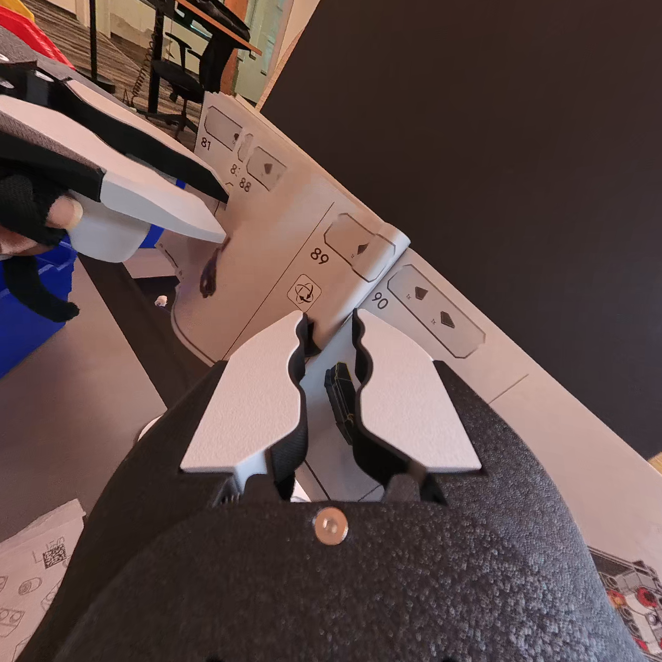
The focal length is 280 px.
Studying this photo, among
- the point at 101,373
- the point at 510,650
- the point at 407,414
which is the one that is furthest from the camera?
the point at 101,373

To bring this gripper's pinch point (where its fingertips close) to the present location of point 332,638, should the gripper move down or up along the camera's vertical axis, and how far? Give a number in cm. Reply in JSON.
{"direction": "down", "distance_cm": 5.0}

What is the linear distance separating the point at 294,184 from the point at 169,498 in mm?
146

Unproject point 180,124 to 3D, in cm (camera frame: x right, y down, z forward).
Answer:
(-160.4, -219.9, 296.0)

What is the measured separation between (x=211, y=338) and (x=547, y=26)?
0.226 meters

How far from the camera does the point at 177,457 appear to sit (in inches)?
2.56

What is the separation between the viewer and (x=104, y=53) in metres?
3.620

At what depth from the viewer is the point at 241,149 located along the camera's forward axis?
6.44 inches

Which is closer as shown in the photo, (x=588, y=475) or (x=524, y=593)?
(x=524, y=593)

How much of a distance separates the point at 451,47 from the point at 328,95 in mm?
70

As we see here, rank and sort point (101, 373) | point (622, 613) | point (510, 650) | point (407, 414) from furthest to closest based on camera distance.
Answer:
point (101, 373), point (622, 613), point (407, 414), point (510, 650)

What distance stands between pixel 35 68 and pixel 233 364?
0.180m

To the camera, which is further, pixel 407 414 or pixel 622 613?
pixel 622 613

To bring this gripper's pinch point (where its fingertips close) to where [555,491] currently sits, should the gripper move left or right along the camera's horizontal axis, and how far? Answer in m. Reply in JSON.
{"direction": "right", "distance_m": 0.047}

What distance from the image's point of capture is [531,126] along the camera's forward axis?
125 mm

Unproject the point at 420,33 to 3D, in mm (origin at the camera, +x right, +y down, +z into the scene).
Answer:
(47, -158, 147)

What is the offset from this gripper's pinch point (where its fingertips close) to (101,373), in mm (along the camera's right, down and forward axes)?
(-248, 54, 156)

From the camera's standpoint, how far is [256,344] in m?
0.102

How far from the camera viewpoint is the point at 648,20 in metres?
0.109

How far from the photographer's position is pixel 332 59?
0.171 meters

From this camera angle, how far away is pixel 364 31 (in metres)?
0.162

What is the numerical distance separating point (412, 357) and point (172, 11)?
3.465 meters

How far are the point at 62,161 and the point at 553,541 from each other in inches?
7.35

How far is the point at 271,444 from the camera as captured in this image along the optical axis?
0.067m

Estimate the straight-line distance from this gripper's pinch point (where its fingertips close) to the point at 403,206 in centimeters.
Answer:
7.0

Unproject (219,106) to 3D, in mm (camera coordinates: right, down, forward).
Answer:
(-67, -136, 168)
